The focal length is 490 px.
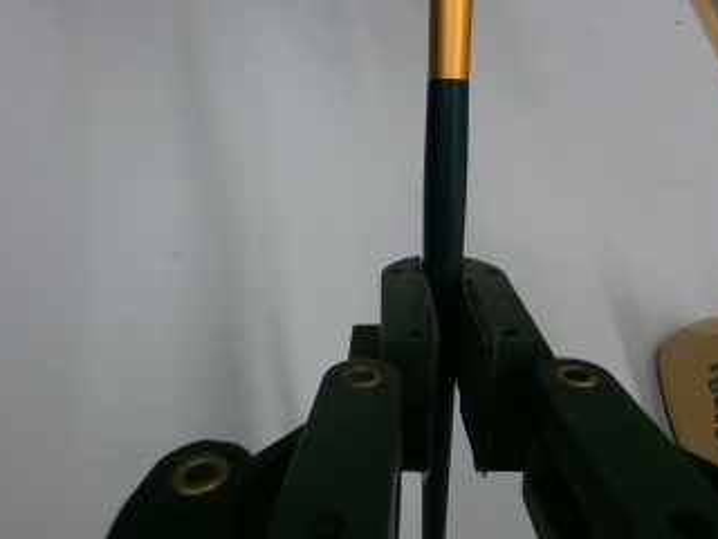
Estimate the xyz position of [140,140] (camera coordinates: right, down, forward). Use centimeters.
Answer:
(-7.8, -4.7, 18.2)

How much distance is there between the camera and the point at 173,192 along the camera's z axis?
0.587 ft

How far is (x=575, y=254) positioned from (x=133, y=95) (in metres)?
0.209

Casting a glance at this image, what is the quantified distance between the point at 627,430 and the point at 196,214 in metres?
0.157

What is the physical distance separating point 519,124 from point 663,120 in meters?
0.139

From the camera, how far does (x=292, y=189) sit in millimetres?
196

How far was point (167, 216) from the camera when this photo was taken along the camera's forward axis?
0.573 feet

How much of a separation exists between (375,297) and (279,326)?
40mm

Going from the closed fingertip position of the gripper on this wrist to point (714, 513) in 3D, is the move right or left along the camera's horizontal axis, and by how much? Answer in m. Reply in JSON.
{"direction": "right", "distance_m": 0.016}

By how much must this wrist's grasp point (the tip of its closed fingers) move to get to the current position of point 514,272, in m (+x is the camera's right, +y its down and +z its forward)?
(0.055, -0.005, 0.110)

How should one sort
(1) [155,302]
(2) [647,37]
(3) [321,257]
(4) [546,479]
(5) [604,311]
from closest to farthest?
(4) [546,479]
(1) [155,302]
(3) [321,257]
(5) [604,311]
(2) [647,37]

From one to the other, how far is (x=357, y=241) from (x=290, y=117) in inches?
2.40

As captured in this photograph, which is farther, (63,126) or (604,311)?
(604,311)

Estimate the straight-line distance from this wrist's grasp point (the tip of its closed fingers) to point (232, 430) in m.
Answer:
0.084

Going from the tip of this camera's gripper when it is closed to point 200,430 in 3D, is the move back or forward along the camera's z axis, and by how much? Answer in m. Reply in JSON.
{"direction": "forward", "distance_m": 0.041}

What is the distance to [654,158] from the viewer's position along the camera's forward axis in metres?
0.301

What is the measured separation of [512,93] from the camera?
0.272 metres

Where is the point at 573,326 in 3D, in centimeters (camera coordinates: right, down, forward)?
(10.1, 2.7, 22.2)

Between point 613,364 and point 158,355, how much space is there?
195 mm

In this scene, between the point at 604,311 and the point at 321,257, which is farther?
the point at 604,311

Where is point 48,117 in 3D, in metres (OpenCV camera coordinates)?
(-0.105, -0.052, 0.173)

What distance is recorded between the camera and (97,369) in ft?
0.490

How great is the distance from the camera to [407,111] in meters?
0.236

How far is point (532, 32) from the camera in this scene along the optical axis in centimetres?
30.4

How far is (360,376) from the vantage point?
0.070 meters

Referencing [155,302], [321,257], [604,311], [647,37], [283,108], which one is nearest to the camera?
[155,302]
